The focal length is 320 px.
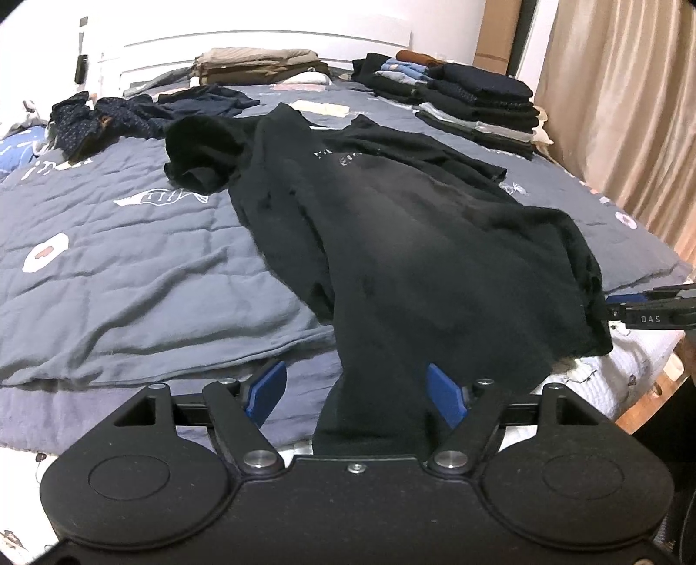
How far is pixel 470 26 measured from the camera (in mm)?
1628

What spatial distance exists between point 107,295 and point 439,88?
3.424 feet

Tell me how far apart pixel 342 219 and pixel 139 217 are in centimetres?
23.7

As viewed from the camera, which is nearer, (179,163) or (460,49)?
(179,163)

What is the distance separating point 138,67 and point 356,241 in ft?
6.356

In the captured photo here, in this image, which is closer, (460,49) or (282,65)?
(282,65)

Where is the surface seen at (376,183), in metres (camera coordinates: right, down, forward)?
(0.023, -0.130, 0.397)

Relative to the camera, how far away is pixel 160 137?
0.535 meters

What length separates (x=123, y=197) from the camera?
342mm

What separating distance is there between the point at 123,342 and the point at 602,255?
0.614 meters

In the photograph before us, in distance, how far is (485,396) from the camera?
8.6 cm

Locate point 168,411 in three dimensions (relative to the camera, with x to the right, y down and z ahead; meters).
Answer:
(-0.053, 0.035, 0.076)

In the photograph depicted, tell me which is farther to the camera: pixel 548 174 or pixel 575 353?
pixel 548 174

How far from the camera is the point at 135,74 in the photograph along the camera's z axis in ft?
3.952

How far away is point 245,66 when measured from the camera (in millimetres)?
1210

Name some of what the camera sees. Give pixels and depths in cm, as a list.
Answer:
- wide bed (130, 270): 24.5 cm
- white headboard (261, 44): 137.1 cm

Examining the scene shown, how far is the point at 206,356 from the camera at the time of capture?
20.9 cm

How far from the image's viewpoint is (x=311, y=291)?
0.830 ft
